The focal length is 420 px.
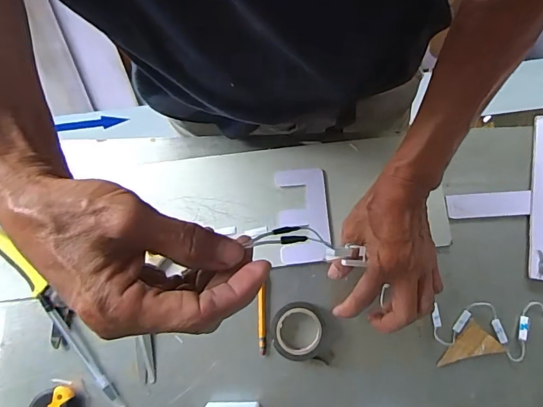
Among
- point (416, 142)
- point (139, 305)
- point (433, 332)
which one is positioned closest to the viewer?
point (139, 305)

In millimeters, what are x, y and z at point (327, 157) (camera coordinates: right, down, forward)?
(68, -55, 502)

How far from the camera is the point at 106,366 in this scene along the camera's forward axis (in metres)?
0.480

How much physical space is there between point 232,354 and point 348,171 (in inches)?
9.61

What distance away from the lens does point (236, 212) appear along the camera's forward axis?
19.76 inches

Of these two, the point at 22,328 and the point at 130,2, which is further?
the point at 22,328

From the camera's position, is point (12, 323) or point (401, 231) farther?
point (12, 323)

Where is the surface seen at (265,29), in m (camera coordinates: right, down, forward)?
(-0.003, -0.113, 0.274)

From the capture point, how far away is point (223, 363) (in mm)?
477

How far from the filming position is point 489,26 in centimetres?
32.2

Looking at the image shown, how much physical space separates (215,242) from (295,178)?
266mm

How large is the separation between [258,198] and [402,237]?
0.187 m

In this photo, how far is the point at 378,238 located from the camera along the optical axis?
0.384m

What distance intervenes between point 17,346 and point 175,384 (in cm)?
17.7

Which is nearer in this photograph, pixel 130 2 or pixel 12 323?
pixel 130 2

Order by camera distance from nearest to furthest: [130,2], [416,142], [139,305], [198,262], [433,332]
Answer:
[139,305] → [198,262] → [130,2] → [416,142] → [433,332]

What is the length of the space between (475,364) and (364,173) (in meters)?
0.246

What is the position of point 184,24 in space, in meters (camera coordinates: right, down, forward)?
(-0.057, -0.120, 0.287)

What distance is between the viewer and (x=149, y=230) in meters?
0.228

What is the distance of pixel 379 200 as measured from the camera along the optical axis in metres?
0.393

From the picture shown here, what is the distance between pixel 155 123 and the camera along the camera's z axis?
1.324 meters

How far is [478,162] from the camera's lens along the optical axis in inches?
19.67
